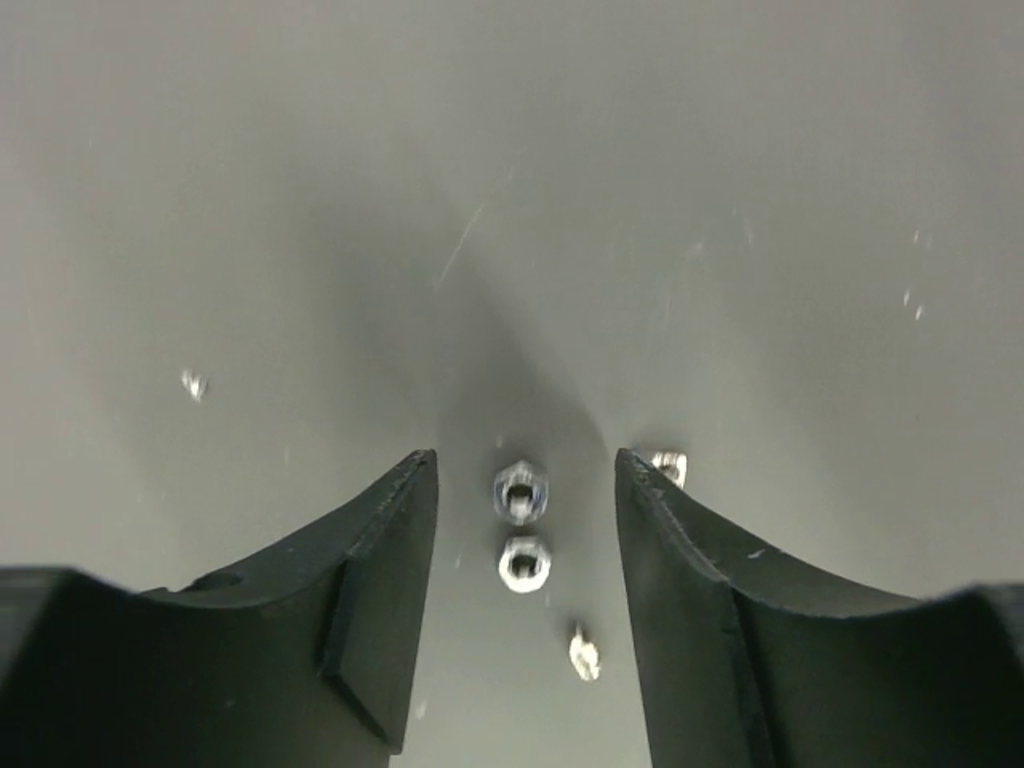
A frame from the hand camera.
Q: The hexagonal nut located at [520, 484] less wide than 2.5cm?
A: yep
